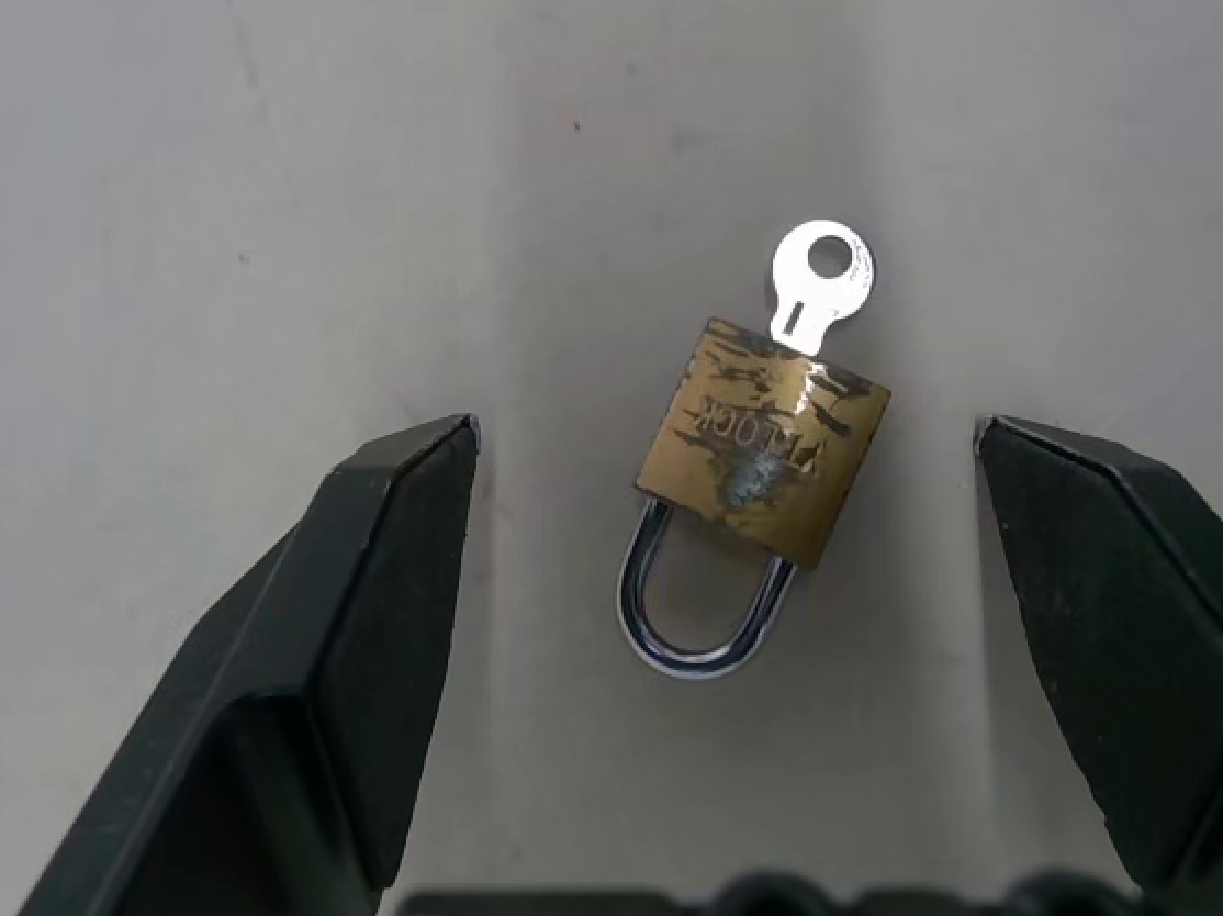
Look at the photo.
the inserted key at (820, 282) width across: 1.1 centimeters
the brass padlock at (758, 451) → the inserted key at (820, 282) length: 2.2 centimeters
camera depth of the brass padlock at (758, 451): 9.6 centimeters
